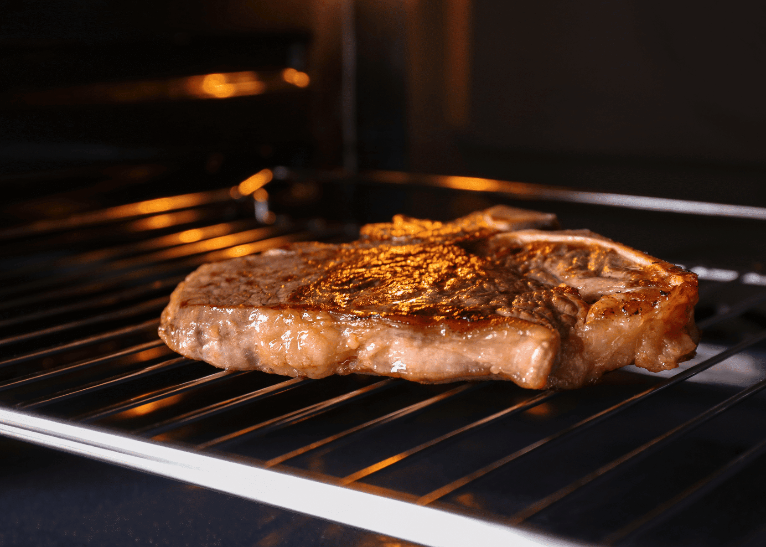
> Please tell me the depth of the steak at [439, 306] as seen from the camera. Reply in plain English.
The steak at [439, 306] has a depth from the camera of 439 mm.
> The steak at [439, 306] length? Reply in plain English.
Physically, the steak at [439, 306] is about 210 mm in length.
